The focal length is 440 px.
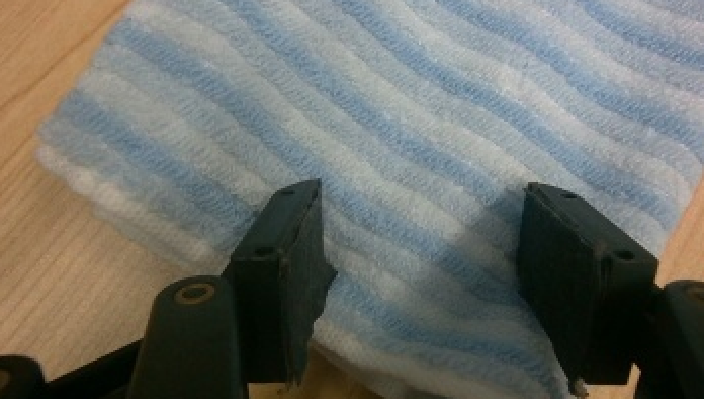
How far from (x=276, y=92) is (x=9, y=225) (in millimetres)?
76

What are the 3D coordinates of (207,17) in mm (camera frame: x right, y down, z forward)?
(-32, -41, 100)

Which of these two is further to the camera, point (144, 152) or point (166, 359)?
point (144, 152)

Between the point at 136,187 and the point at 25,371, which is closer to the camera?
the point at 25,371

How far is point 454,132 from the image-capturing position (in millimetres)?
104

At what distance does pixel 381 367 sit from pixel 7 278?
0.311 feet

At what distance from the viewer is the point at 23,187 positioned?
0.117 metres

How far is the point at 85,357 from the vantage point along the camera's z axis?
11.1cm

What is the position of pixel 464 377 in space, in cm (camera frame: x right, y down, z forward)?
(2.3, 3.7, 8.8)

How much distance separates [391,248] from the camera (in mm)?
101

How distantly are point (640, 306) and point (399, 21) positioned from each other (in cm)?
8.2

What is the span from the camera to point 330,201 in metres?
0.104

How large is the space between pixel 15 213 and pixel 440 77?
0.367 ft

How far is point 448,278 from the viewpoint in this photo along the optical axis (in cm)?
9.8

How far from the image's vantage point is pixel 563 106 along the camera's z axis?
4.14 inches

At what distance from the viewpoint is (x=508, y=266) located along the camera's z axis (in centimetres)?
9.5

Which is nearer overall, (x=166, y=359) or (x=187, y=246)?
(x=166, y=359)

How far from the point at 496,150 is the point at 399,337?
4.9 centimetres

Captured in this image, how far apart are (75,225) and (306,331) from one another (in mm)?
76

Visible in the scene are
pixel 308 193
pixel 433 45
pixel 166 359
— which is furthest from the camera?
pixel 433 45

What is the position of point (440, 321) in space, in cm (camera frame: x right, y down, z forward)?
(2.0, 2.7, 9.6)

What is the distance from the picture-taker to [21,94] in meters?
0.121

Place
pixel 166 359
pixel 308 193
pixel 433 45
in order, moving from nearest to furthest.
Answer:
pixel 166 359, pixel 308 193, pixel 433 45
